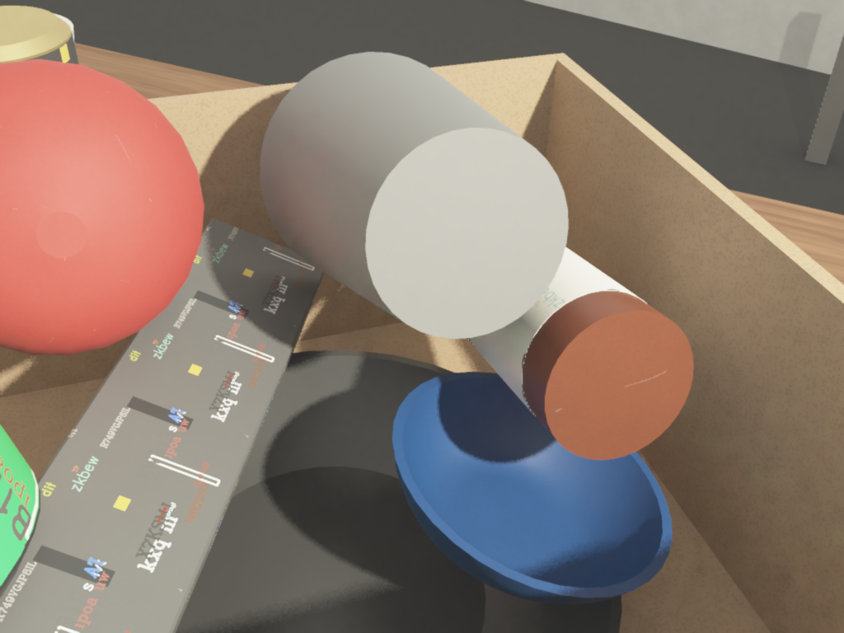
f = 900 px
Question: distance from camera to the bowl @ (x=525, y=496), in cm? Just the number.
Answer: 28.1

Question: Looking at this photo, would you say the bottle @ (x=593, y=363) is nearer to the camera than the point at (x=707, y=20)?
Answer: yes

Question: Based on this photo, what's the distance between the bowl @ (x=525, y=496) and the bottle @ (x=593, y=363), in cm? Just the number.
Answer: 6.4

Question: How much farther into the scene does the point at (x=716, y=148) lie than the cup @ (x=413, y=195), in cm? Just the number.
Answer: 244.5

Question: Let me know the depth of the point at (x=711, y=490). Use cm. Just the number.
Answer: 30.4

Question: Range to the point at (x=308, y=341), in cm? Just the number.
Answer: 39.7

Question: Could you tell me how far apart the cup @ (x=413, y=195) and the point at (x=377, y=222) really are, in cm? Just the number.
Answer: 1.1

